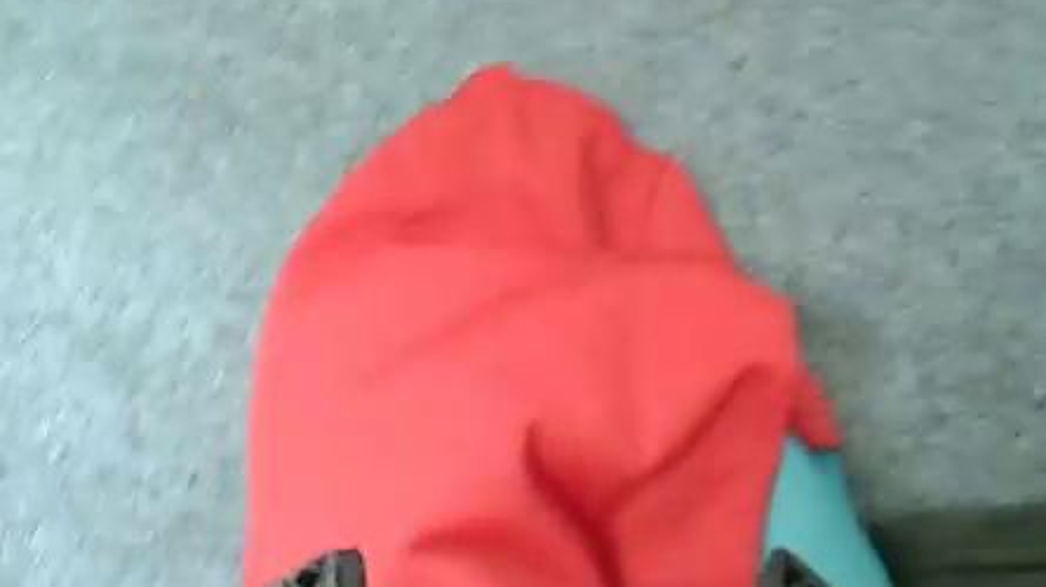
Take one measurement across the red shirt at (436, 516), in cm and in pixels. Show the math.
Physical span ≈ 13.7 cm
Opposite edges: (250, 508), (759, 531)
Apparent span = √((759 - 250)² + (531 - 508)²) = 510 px
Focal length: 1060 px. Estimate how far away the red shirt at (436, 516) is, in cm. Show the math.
Depth = focal length · physical span / apparent span = 1060 · 13.7 / 510 = 28.5 cm
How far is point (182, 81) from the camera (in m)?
0.42
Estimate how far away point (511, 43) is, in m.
0.40
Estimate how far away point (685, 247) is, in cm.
34.9
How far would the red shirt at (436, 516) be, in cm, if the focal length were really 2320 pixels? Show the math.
Depth = focal length · physical span / apparent span = 2320 · 13.7 / 510 = 62.3 cm
